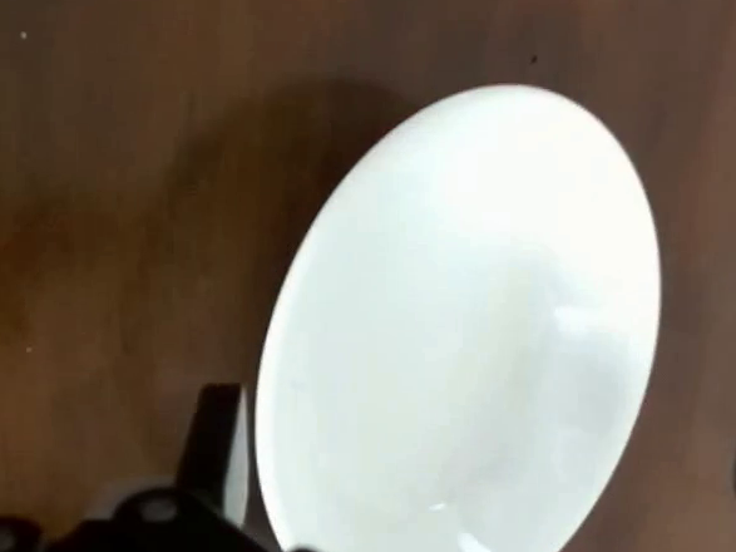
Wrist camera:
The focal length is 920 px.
<question>At what distance from the camera does the point at [278, 190] appear? Reply in plain English.</question>
<answer>I'd estimate 22.2 centimetres.</answer>
<question>how far is it the point at [211, 369] to the point at [19, 537]
Reply in plain English.</question>
<answer>11.6 centimetres or so.</answer>
<question>What is the distance between the point at [300, 384] and the point at [248, 376], measured point to point? Reply in plain English.</question>
<answer>1.6 centimetres</answer>
<question>Let me know the depth of the point at [211, 369]. Reply in plain English.</question>
<answer>Maybe 22.0 centimetres.</answer>
<question>If you measured straight from the point at [464, 295] to the point at [278, 190] with a ruler, what would you get? Reply in plain English.</question>
<answer>Roughly 6.0 centimetres in a straight line.</answer>
<question>Please report the distance between the lens and the point at [19, 537]. Reply in plain English.</question>
<answer>It's 10.4 centimetres away.</answer>
